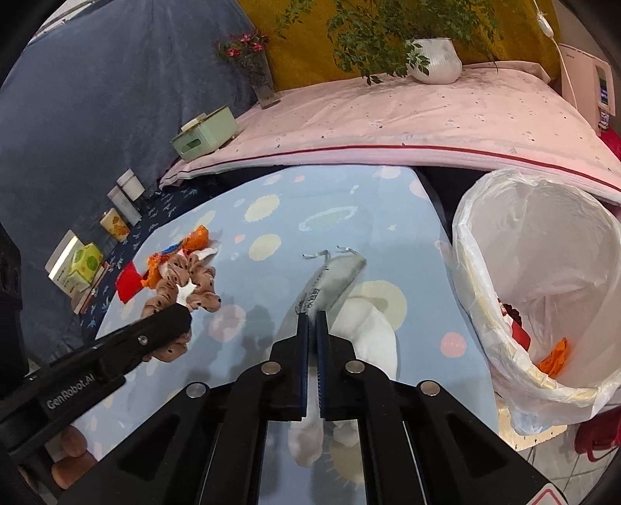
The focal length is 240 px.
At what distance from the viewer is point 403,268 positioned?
199 mm

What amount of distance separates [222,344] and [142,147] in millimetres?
996

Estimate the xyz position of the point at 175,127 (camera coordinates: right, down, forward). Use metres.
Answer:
(-0.607, -0.595, 0.822)

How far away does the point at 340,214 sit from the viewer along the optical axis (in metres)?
0.280

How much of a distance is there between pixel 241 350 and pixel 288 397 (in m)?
0.158

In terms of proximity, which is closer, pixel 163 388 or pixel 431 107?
pixel 163 388

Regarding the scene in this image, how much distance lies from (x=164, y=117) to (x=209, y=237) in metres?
0.847

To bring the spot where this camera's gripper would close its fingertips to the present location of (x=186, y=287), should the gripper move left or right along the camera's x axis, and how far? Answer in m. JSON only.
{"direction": "left", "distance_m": 0.087}

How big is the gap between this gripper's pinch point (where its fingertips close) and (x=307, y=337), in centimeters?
2.8

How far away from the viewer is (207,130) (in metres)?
0.566

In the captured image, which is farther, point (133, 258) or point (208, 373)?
point (133, 258)

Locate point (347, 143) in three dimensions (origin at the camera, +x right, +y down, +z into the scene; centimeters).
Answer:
(5.4, -18.0, 33.5)

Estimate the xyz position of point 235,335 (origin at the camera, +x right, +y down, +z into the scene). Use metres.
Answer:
(-0.076, 0.074, 0.222)

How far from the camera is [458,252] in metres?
0.167

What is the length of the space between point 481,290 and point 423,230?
0.304ft

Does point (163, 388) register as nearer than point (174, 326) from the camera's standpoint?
No

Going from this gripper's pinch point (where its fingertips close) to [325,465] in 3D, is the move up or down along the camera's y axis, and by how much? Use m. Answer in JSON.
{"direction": "down", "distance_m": 0.103}

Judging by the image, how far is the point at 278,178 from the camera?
0.408 m

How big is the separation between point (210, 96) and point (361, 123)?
0.934 m

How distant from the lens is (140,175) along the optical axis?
793mm

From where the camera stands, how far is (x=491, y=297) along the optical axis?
0.136 m

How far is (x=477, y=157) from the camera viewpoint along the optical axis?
0.744 ft

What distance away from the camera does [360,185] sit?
0.302 metres

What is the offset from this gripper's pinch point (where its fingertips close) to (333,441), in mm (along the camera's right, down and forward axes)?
(14, 87, 1)

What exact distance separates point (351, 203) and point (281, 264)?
112 millimetres

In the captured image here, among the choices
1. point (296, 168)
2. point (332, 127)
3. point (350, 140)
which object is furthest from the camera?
point (296, 168)

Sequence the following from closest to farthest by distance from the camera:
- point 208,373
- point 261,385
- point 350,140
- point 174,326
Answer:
1. point 261,385
2. point 174,326
3. point 208,373
4. point 350,140
